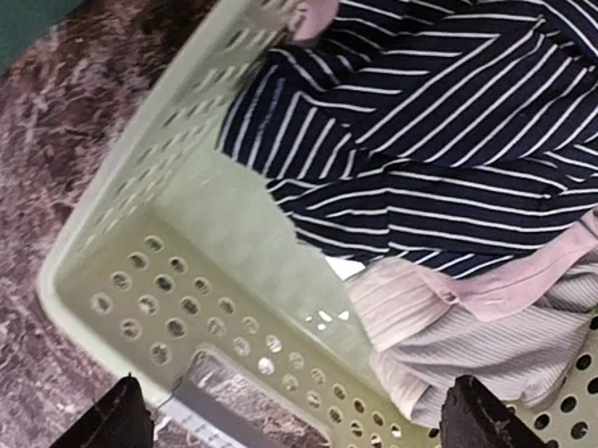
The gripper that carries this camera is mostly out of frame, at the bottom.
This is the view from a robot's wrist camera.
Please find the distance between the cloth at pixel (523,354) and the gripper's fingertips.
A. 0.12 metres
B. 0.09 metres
A. 0.12 metres

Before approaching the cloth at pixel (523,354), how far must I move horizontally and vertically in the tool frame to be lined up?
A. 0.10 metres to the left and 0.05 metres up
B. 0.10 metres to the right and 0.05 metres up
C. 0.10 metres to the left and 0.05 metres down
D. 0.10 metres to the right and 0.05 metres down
D. 0.10 metres to the right and 0.05 metres down

